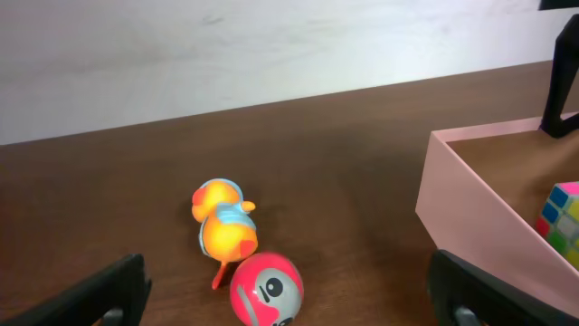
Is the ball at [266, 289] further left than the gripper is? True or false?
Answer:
true
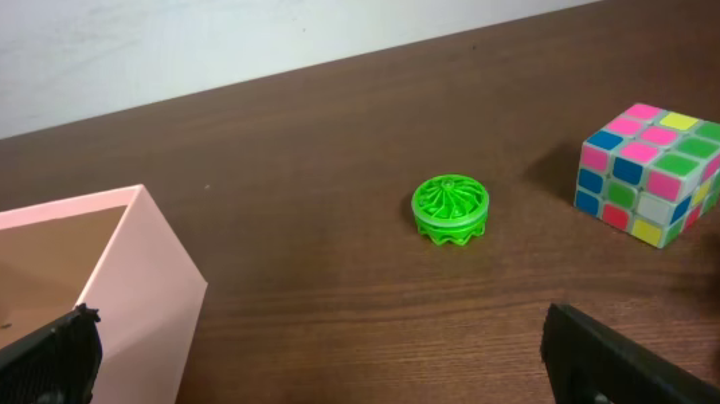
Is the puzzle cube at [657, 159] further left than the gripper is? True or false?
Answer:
false
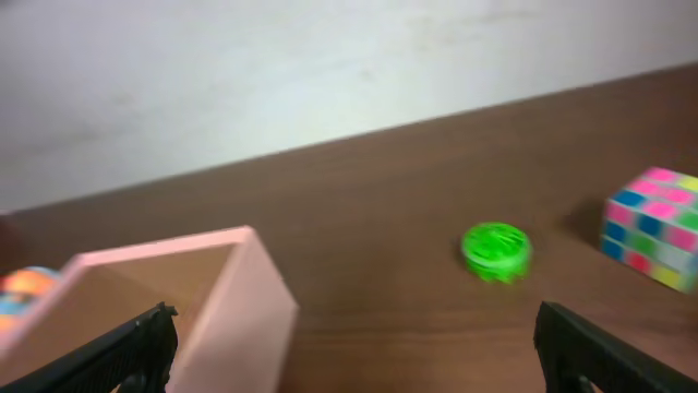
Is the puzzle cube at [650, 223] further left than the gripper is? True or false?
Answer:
false
